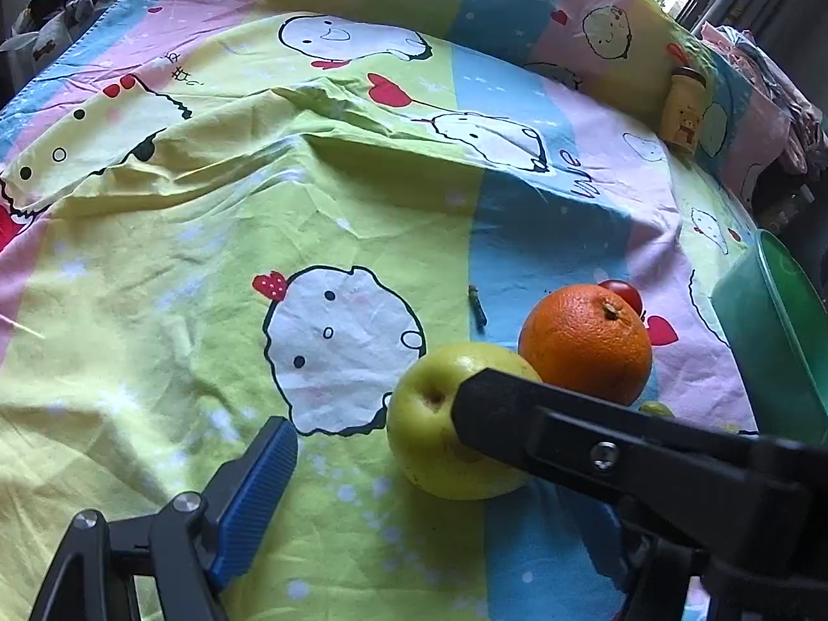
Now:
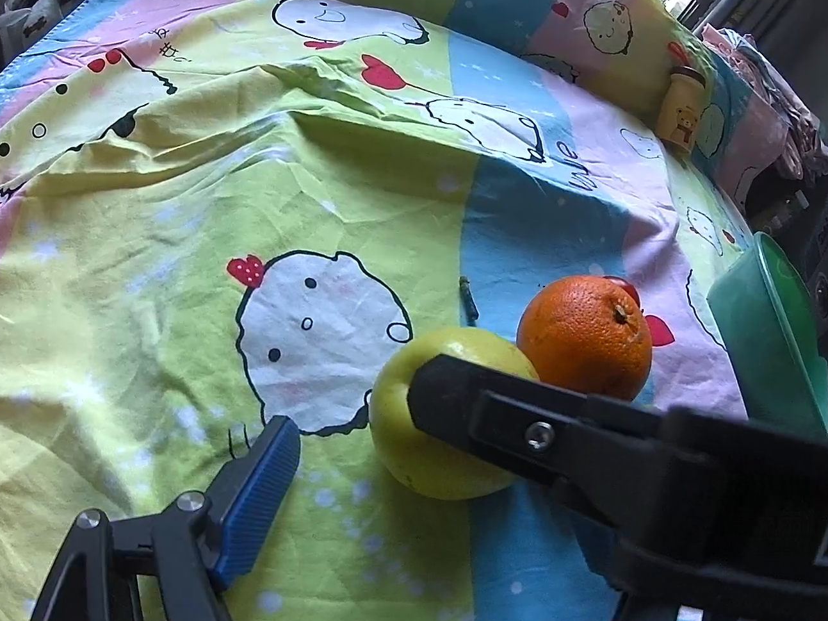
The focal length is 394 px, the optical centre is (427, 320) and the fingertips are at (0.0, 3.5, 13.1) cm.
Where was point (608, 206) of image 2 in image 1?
[609, 212]
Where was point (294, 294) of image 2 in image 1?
[315, 306]
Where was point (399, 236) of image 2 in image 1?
[410, 249]
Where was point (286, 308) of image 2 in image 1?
[308, 319]
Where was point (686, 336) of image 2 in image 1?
[689, 335]
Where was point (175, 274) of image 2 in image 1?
[203, 290]
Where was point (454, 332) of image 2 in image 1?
[468, 344]
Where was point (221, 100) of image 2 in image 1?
[236, 124]
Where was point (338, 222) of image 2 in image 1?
[352, 238]
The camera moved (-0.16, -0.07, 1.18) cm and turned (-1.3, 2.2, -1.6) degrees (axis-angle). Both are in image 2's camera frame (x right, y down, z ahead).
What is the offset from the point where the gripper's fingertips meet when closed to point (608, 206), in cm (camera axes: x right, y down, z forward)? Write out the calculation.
Same point in image 1: (609, 212)
Lens distortion: too large to triangulate
Depth by eye ≈ 23.3 cm
Right of the camera ≈ 11.9 cm
Down from the camera ≈ -7.5 cm
Offset = (right, down, depth) − fingertips = (11.9, -7.5, 23.3) − (0.0, 3.5, 13.1) = (11.9, -11.0, 10.2) cm
Would the fingertips close on that exact spot? no
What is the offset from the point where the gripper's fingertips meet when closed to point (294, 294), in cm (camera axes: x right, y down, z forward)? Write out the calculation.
Same point in image 1: (315, 306)
Lens distortion: small
Without the rotation = (315, 306) rotated by (1.3, -2.2, 1.6) degrees = (299, 293)
Disparity in x = 299 − 294 = 5 px, too small to triangulate
Depth by eye ≈ 13.2 cm
Right of the camera = (x − centre x) × depth / focal length = (294 − 427) × 13.2 / 394 = -4.5 cm
Down from the camera = (y − centre y) × depth / focal length = (294 − 320) × 13.2 / 394 = -0.9 cm
Offset = (right, down, depth) − fingertips = (-4.5, -0.9, 13.2) − (0.0, 3.5, 13.1) = (-4.5, -4.4, 0.1) cm
Would the fingertips close on that exact spot? no
